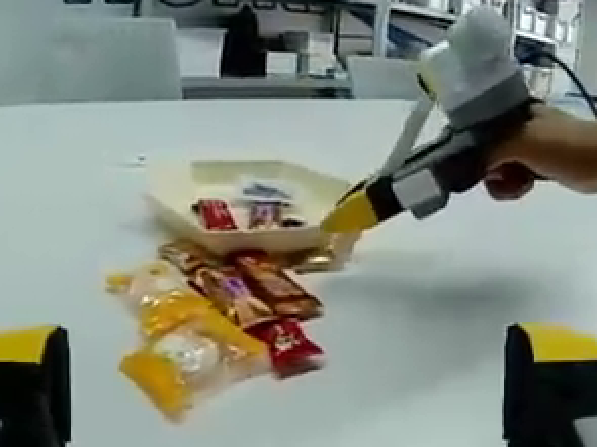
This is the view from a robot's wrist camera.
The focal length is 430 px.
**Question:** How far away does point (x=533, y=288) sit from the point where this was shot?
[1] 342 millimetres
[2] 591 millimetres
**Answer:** [1] 342 millimetres

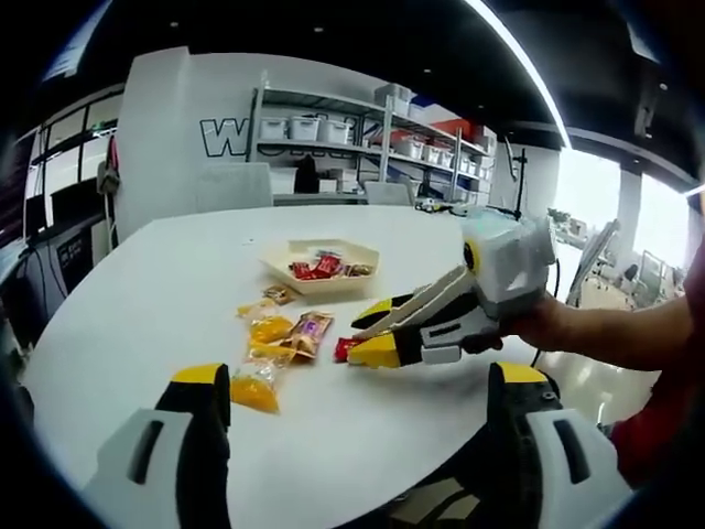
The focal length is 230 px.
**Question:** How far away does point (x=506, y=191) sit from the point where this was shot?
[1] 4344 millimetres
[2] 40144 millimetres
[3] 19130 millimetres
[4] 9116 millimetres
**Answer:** [1] 4344 millimetres

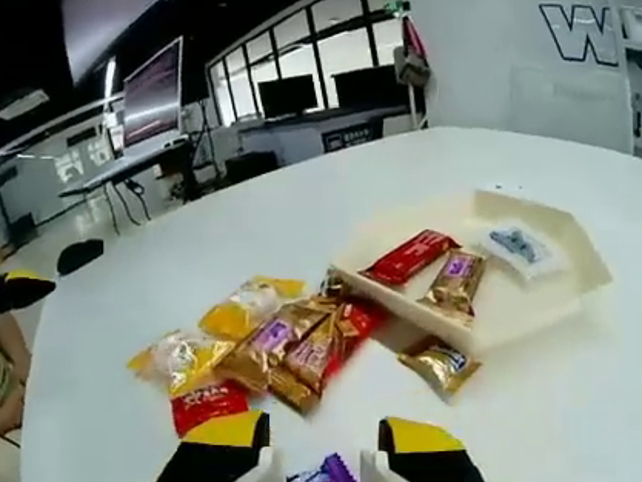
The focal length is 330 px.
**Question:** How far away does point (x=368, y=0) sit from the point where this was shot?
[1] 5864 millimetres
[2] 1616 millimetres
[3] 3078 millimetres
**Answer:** [3] 3078 millimetres

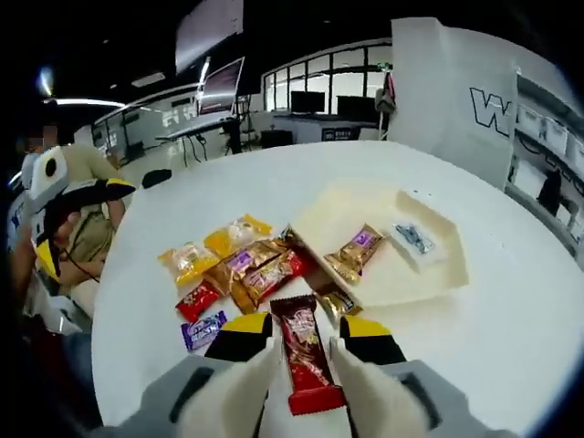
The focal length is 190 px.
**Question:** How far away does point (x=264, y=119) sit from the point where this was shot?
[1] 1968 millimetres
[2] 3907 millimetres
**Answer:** [2] 3907 millimetres

